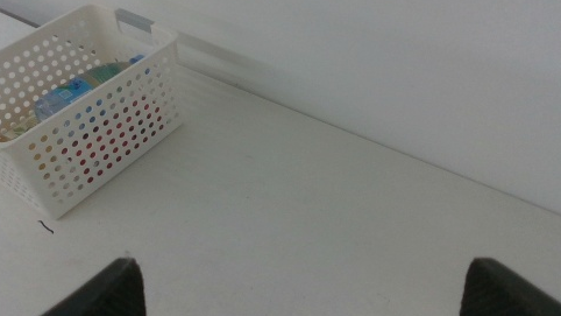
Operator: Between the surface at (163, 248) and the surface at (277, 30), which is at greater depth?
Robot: The surface at (277, 30).
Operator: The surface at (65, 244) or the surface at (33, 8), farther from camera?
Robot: The surface at (33, 8).
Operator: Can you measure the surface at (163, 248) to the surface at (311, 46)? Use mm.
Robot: Roughly 319 mm.
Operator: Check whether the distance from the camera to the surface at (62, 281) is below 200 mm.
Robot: No.
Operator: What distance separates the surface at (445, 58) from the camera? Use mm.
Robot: Roughly 591 mm.
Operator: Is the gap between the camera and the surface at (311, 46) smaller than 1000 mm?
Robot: Yes.
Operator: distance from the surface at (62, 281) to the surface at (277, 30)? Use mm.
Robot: Roughly 411 mm.
